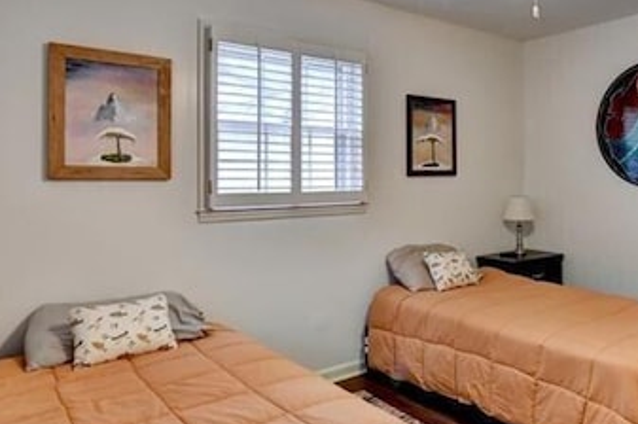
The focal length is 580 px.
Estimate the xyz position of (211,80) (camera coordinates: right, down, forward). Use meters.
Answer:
(-0.57, -0.73, 3.26)

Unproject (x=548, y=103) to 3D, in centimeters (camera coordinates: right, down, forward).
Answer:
(194, -92, 456)

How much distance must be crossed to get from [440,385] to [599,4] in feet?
8.87

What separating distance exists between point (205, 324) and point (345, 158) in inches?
53.2

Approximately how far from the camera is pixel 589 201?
4.26 metres

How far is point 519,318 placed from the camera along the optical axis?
117 inches

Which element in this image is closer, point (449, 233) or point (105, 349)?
point (105, 349)

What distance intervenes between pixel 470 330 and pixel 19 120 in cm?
237

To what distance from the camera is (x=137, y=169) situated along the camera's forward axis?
3.12 m

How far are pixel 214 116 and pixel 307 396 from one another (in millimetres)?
1712

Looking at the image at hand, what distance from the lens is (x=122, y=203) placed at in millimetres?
3116

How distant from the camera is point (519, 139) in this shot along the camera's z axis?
4.78 metres

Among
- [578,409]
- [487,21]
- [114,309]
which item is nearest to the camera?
[578,409]

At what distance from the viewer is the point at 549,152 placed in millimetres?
4565

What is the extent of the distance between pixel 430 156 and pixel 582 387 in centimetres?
217

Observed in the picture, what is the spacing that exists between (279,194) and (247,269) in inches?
18.5

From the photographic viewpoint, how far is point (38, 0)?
2.86 m

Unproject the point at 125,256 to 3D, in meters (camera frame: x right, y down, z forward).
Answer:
(-0.93, 0.21, 3.14)

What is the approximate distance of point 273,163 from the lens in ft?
11.5

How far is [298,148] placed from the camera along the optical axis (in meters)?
3.57

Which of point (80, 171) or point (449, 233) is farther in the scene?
point (449, 233)

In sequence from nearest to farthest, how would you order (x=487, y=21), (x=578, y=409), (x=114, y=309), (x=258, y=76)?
(x=578, y=409)
(x=114, y=309)
(x=258, y=76)
(x=487, y=21)

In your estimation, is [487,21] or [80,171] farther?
[487,21]
